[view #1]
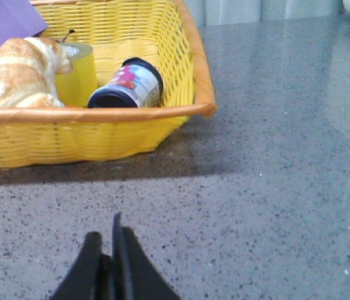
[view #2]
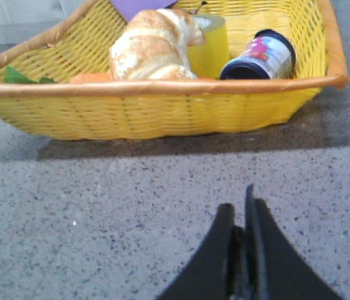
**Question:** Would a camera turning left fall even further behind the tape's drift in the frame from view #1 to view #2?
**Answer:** yes

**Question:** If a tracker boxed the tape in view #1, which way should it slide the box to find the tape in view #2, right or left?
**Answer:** right

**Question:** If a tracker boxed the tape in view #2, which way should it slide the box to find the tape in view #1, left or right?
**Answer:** left

